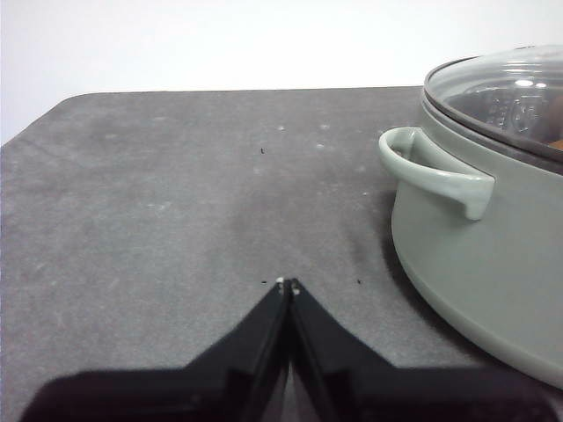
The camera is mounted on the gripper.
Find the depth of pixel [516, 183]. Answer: 18.6 cm
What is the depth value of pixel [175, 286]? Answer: 30.5 cm
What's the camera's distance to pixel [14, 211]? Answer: 39.3 cm
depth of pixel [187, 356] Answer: 25.3 cm
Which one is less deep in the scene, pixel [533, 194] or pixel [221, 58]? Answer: pixel [533, 194]
